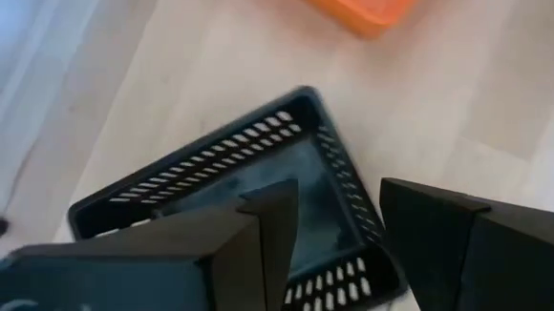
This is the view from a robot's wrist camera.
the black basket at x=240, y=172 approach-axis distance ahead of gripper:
3.4 inches
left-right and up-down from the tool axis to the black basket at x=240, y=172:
Left 2.2 inches, down 1.3 inches
